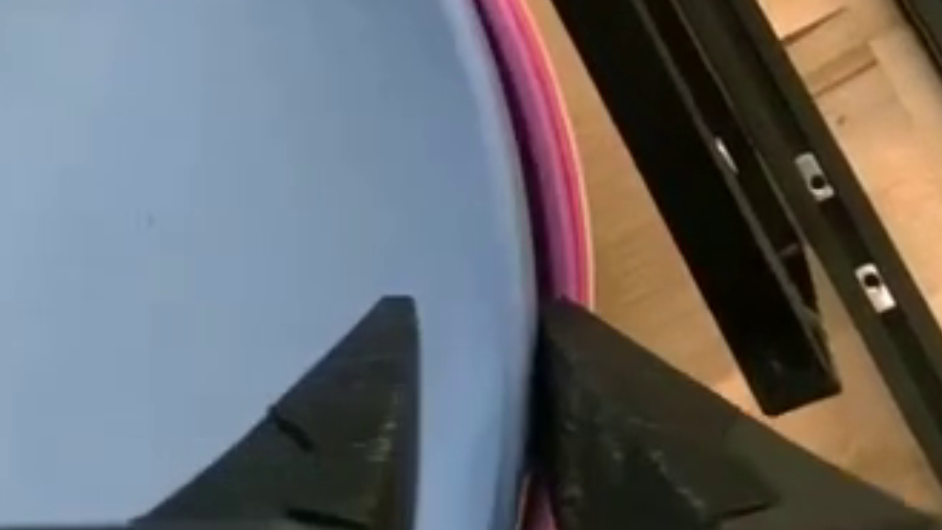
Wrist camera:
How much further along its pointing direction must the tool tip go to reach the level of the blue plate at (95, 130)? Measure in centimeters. roughly 6.4 centimeters
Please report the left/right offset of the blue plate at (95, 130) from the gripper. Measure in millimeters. 65 millimeters left
